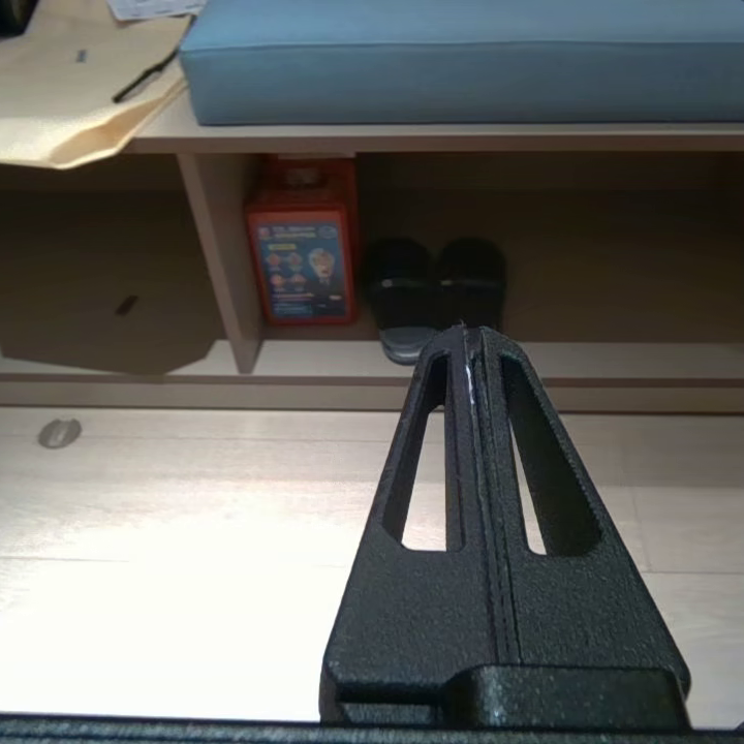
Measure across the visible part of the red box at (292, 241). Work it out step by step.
Physical size ≈ 14.2 cm
Opposite edges: (251, 241), (357, 241)
Apparent size = 357 − 251 = 106 px
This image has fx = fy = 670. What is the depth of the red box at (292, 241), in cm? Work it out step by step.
Depth = focal length × physical size ÷ apparent size = 670 × 14.2 ÷ 106 = 89.8 cm
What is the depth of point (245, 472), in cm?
91.0
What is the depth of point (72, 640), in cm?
75.0
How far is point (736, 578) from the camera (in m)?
0.788
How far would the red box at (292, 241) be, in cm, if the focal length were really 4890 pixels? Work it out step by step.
Depth = focal length × physical size ÷ apparent size = 4890 × 14.2 ÷ 106 = 655.1 cm
